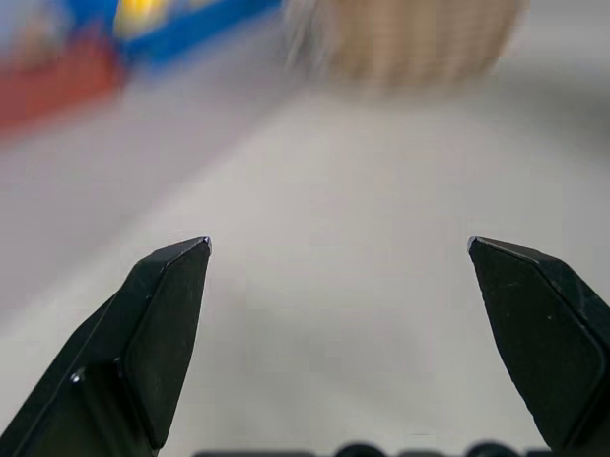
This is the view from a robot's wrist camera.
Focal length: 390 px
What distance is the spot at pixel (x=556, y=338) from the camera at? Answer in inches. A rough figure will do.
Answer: 3 inches
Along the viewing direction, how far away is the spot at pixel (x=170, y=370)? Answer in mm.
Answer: 74 millimeters
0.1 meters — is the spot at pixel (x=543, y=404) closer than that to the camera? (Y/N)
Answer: Y
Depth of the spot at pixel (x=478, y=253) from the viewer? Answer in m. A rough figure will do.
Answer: 0.10 meters
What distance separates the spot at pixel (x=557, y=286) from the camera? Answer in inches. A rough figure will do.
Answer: 3 inches
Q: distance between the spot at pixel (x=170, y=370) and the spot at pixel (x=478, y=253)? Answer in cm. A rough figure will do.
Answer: 8 centimeters
